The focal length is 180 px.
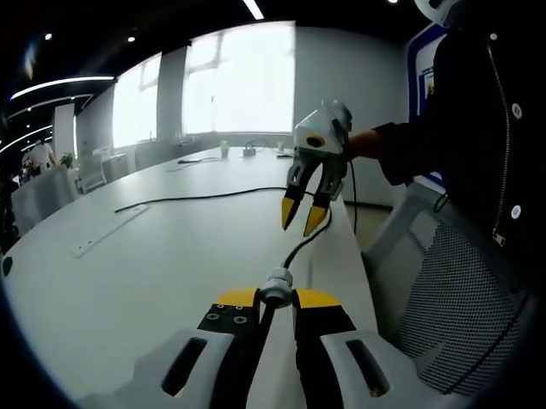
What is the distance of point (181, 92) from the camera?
224.2 cm

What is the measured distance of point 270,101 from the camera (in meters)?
2.16

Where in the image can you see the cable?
[302,244]

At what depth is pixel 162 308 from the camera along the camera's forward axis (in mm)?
185

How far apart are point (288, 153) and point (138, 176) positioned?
1.15 metres

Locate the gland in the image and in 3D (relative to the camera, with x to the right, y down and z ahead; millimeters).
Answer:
(277, 282), at (3, 53, 115)

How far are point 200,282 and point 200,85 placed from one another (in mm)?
2928

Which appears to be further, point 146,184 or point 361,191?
point 361,191

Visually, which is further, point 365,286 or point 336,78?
point 336,78

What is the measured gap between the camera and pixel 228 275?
26.2 cm

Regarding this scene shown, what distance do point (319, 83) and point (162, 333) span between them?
2.56m

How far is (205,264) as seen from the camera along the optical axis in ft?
0.92

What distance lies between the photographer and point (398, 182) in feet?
1.06

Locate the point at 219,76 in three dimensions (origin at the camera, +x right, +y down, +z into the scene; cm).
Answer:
(-78.5, -188.1, 209.4)

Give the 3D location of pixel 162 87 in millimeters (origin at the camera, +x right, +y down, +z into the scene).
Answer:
(-1911, -2038, 2231)

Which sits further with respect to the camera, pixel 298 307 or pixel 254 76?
pixel 254 76

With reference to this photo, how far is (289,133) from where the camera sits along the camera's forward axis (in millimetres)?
2282

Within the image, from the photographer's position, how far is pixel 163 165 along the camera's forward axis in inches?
42.75

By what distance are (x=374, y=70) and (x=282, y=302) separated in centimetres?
274.7
